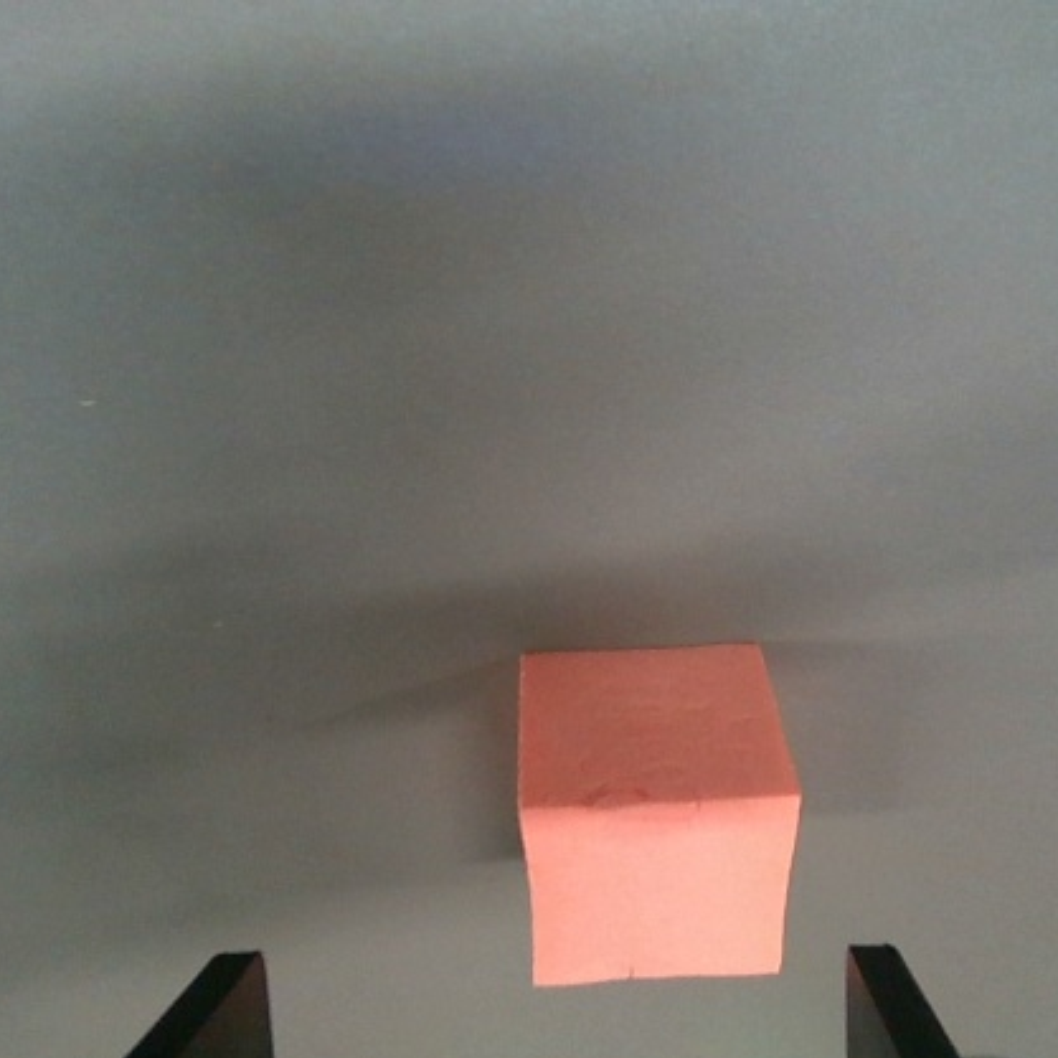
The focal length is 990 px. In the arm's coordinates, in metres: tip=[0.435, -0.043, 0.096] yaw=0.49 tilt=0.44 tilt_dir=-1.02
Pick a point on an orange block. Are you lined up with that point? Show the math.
Orange block: at (655, 808)
Where the gripper would land: (565, 624)
Gap right in the picture ≈ 0.019 m
Gap up in the picture ≈ -0.010 m
Picture right, in the arm's axes = (cos(yaw), sin(yaw)) = (cos(0.49), sin(0.49)) = (0.882, 0.471)
Picture up, in the arm's axes = (-sin(yaw), cos(yaw)) = (-0.471, 0.882)
Move = gap right * picture right + gap up * picture up = 0.019 * (0.882, 0.471) + (-0.010) * (-0.471, 0.882) = (0.021, 0.000) m
Target = tip + move = (0.435, -0.043) + (0.021, 0.000) = (0.456, -0.043) m
Distance to move = sqrt(0.021^2 + 0.000^2) = 0.021 m
Lined up (within 0.02 m)? 0.021 >= 0.02, so no
